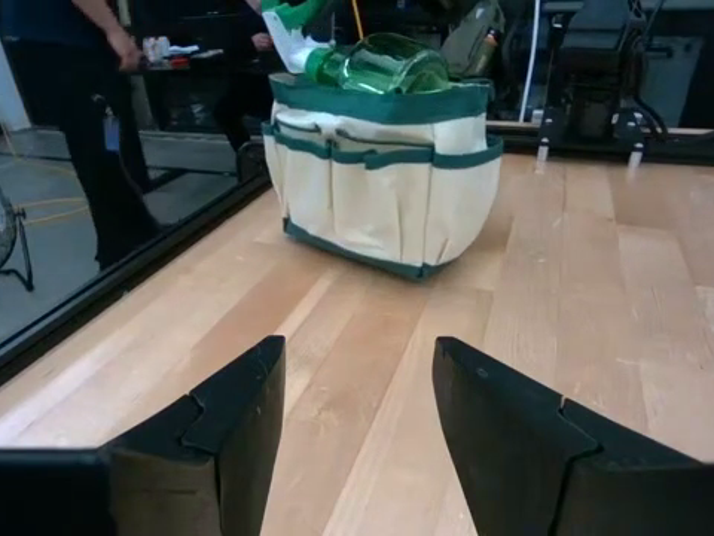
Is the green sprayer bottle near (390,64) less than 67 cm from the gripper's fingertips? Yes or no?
Yes

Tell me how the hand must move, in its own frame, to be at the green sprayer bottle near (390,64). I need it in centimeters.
right 4.6, up 7.9, forward 29.5

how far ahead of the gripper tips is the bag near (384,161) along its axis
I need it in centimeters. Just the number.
25.8

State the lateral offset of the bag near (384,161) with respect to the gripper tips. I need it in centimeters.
right 4.0

